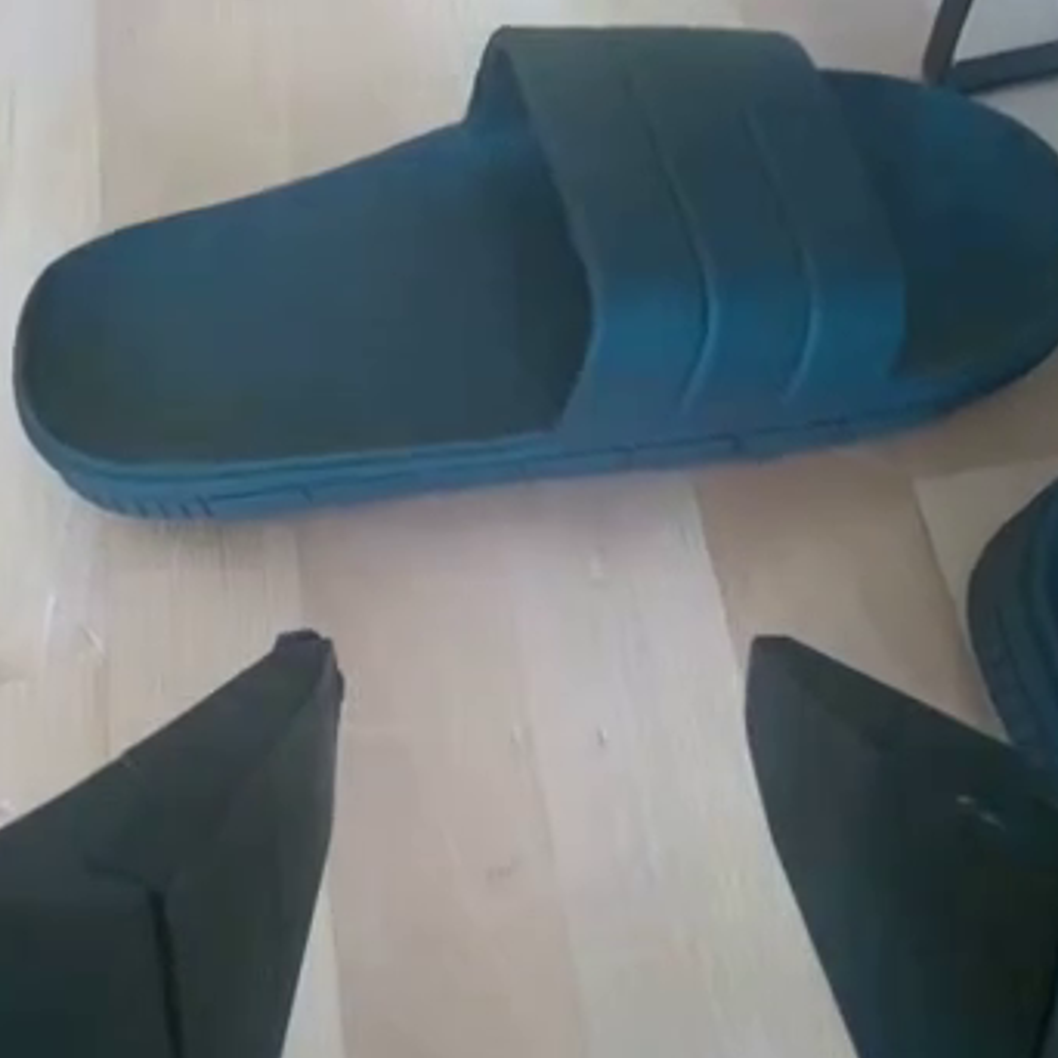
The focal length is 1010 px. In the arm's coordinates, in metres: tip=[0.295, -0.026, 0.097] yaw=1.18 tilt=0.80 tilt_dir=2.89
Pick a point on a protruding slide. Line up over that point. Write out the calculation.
Protruding slide: at (725, 252)
Where the gripper would land: (586, 841)
Offset right in the picture ≈ 0.033 m
Offset up in the picture ≈ 0.102 m
Picture right, in the arm's axes = (cos(yaw), sin(yaw)) = (cos(1.18), sin(1.18)) = (0.381, 0.925)
Picture up, in the arm's axes = (-sin(yaw), cos(yaw)) = (-0.925, 0.381)
Move = offset right × picture right + offset up × picture up = 0.033 × (0.381, 0.925) + 0.102 × (-0.925, 0.381) = (-0.082, 0.069) m
New position = tip + move = (0.295, -0.026) + (-0.082, 0.069) = (0.213, 0.043) m
Length of the move = √((-0.082)² + 0.069²) = 0.107 m
Already lined up (within 0.02 m)? 0.107 ≥ 0.02, so no
